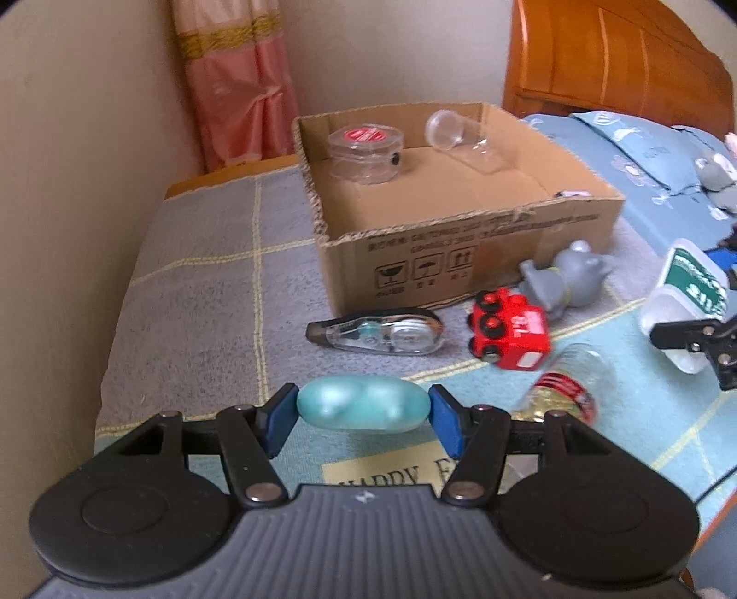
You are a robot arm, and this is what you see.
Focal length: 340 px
[request] The point at (x=130, y=495) is how far from the camera? Round it.
[reply] Roughly 0.05 m.
[request] How far away from the viewer does the point at (x=267, y=156) sit? Round it.
[reply] That's 0.70 m.
[request] How far is the point at (x=646, y=228) from where the picture was taken? Round it.
[reply] Close to 0.51 m.
[request] Depth of the point at (x=413, y=309) from the viewer? Round it.
[reply] Its depth is about 0.20 m.
[request] The point at (x=446, y=242) is it farther from camera than the point at (x=606, y=143)?
[reply] No.
